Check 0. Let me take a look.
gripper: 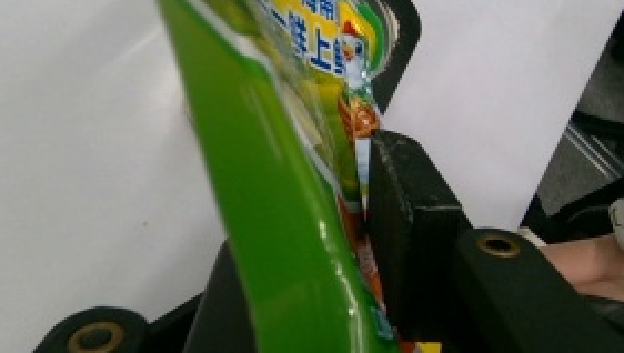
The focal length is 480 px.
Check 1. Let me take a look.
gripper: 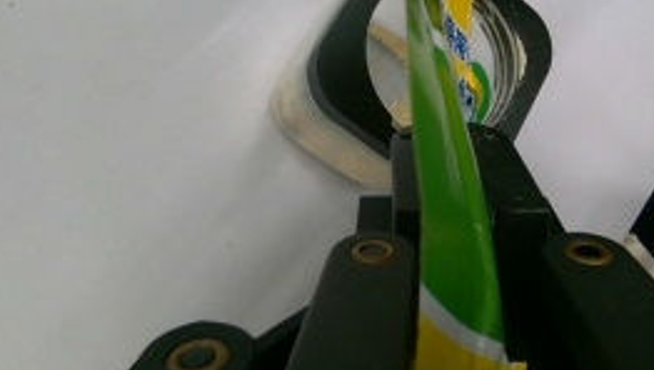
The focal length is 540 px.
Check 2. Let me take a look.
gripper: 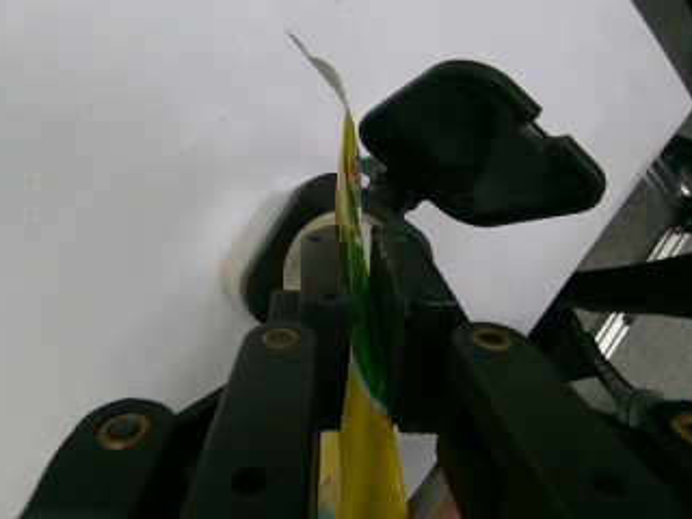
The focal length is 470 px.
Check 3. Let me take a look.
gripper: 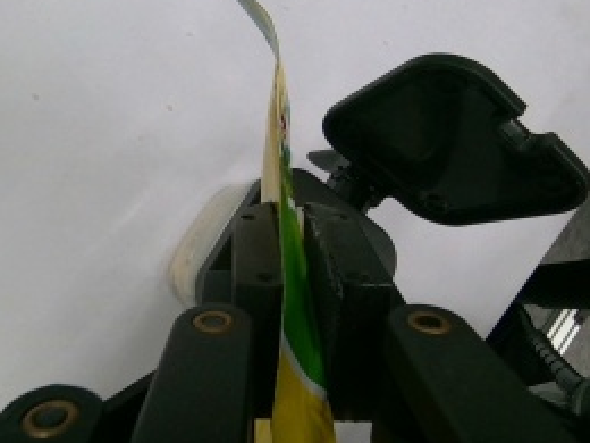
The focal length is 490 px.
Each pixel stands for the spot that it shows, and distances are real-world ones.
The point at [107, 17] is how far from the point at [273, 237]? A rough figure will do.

21cm

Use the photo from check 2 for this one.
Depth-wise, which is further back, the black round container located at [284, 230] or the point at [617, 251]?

The point at [617, 251]

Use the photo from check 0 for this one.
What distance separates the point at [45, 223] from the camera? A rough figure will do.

20cm

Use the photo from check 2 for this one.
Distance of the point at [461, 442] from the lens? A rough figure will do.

7cm

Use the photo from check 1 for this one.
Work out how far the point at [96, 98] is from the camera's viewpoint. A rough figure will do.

22cm

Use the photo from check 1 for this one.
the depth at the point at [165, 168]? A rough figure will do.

23cm

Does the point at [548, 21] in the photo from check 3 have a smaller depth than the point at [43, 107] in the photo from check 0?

No

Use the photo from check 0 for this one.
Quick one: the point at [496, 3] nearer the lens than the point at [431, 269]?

No

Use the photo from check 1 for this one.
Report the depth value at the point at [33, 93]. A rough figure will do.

22cm

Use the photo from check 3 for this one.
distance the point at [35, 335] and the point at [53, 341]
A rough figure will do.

1cm

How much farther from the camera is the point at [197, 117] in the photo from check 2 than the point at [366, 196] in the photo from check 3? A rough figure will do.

4cm

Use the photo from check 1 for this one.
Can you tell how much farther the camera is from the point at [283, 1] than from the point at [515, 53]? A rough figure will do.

6cm

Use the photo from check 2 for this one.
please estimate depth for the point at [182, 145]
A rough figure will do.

25cm

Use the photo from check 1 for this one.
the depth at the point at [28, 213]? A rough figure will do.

22cm

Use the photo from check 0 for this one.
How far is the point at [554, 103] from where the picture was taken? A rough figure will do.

35cm

